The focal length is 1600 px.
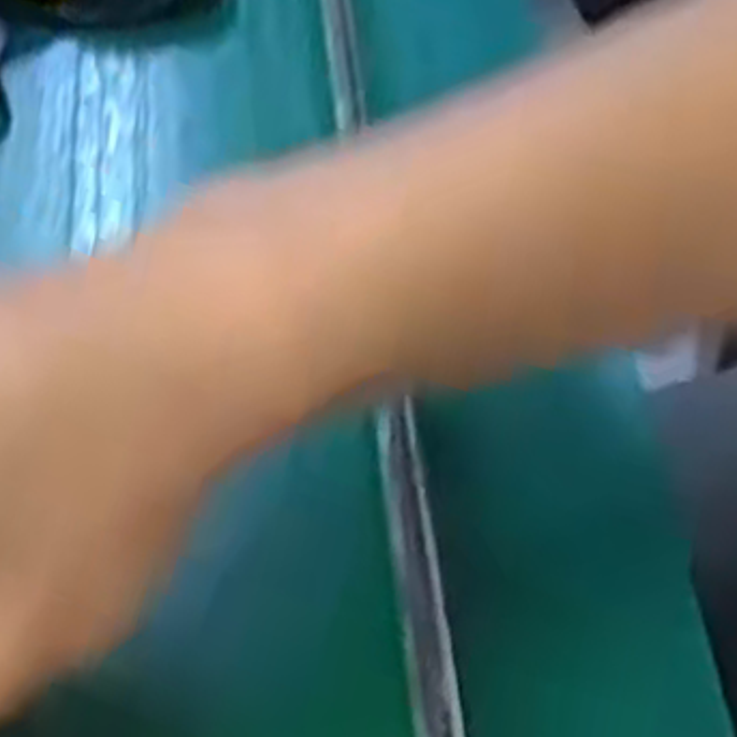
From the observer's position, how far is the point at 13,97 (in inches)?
16.77

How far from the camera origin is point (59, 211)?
1.371ft

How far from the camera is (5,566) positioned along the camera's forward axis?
0.751ft

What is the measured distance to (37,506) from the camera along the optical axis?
0.229 m

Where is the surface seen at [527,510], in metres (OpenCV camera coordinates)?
(0.032, 0.029, 0.332)

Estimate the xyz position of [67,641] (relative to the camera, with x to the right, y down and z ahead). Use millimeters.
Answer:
(-45, 41, 236)

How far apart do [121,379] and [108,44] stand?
23.8 centimetres

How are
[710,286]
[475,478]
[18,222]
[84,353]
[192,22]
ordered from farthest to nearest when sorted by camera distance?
[192,22], [18,222], [475,478], [710,286], [84,353]

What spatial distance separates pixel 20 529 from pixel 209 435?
1.23 inches

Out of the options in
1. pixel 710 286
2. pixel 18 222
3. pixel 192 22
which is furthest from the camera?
pixel 192 22

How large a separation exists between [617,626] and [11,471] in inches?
5.41

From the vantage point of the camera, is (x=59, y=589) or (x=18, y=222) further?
(x=18, y=222)

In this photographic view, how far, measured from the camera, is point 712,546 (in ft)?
1.713

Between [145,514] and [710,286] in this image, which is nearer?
[145,514]

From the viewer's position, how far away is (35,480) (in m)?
0.228

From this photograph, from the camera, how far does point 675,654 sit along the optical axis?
1.004ft

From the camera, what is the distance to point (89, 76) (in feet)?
1.448

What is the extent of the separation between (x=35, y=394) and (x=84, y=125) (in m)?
0.219

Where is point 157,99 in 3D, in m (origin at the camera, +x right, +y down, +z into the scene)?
(-0.059, -0.075, 0.445)

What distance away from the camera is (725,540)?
0.520m

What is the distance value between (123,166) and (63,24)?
0.046 metres

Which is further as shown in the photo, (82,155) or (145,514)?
(82,155)

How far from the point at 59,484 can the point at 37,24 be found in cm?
24.1
